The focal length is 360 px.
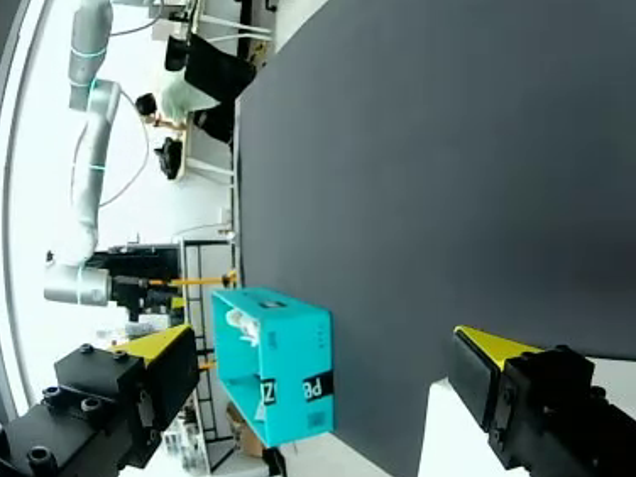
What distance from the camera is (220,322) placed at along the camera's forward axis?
1.005 metres

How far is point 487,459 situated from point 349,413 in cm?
47.5

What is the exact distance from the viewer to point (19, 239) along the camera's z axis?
2473 mm

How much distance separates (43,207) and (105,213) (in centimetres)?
65.6

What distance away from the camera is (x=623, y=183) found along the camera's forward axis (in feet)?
0.795

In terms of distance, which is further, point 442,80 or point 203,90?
point 203,90

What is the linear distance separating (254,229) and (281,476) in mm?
3176

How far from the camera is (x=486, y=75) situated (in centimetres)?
37.2

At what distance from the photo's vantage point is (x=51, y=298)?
68.8 cm

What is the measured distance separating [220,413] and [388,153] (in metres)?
3.900

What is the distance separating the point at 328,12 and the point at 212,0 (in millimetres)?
3564

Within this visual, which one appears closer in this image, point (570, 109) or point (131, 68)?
point (570, 109)

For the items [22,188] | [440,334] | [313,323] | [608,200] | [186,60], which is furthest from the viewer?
[22,188]

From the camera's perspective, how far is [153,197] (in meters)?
3.094

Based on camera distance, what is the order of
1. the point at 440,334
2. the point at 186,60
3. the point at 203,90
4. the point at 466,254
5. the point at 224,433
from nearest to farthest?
1. the point at 466,254
2. the point at 440,334
3. the point at 186,60
4. the point at 203,90
5. the point at 224,433

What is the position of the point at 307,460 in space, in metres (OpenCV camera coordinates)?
(-0.102, 1.926, 2.652)

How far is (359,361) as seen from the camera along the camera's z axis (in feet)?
2.089

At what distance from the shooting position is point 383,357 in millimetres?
576

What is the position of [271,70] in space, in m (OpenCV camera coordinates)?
(-0.143, -0.503, 0.985)

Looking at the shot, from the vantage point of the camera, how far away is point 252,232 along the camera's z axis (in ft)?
3.700

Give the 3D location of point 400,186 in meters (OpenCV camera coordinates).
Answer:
(0.125, -0.077, 0.530)

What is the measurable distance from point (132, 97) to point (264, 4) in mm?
1634
